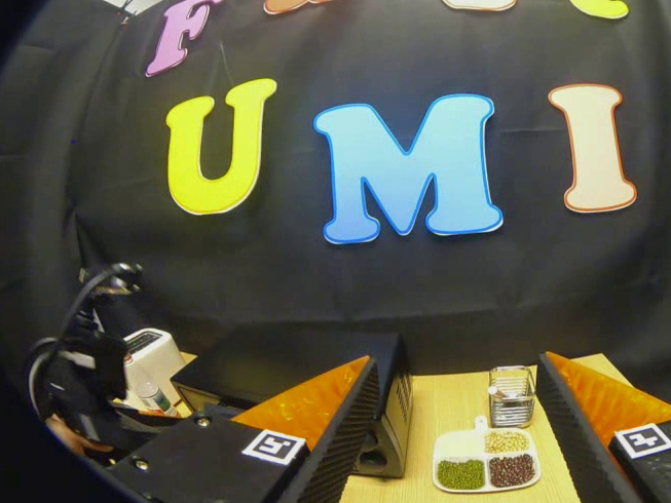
Find the depth of the oven @ 392,418.
[a] 4.8 inches
[b] 14.3 inches
[c] 8.3 inches
-> b
How far is the spot at 202,317 from me, looking through this camera?
[a] 45.9 inches
[b] 30.1 inches
-> b
Where along the depth axis is the spot at 513,439, counting from the camera?
[a] 91.3 inches
[b] 27.2 inches
[c] 49.9 inches
[d] 14.9 inches
-> d
